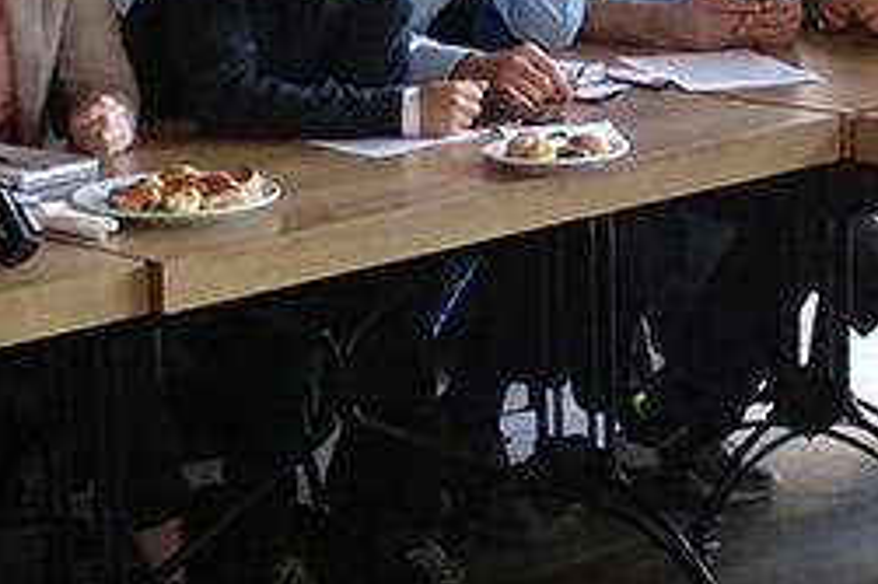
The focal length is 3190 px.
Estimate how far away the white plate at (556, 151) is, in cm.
393.0
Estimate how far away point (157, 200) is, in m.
3.725
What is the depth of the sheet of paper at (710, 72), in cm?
452.0
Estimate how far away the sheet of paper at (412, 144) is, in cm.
408.6
